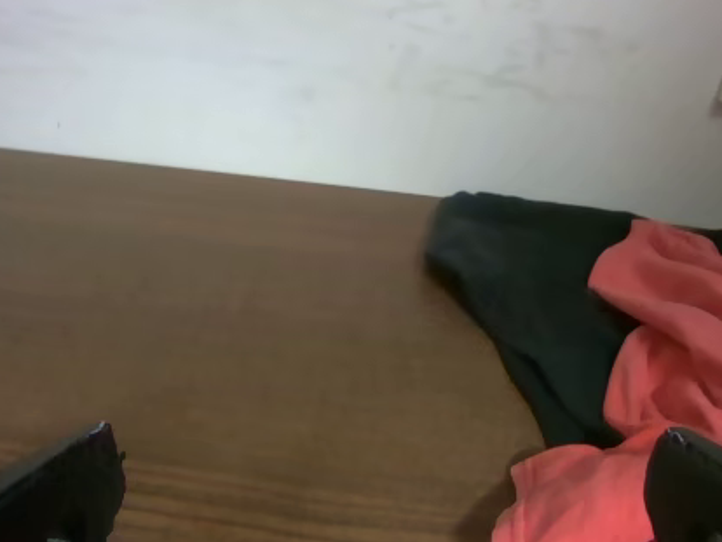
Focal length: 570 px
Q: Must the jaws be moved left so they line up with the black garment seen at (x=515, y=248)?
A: No.
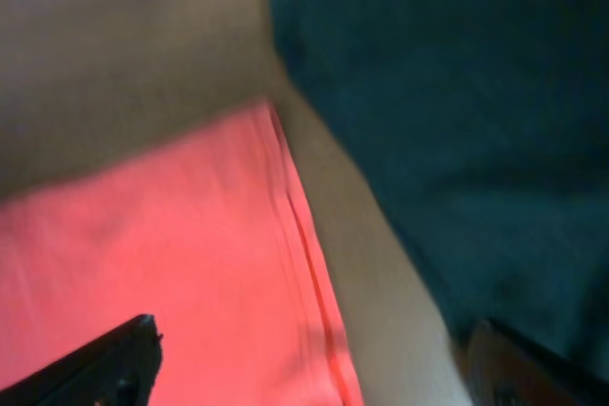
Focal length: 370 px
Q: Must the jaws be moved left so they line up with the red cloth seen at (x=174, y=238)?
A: Yes.
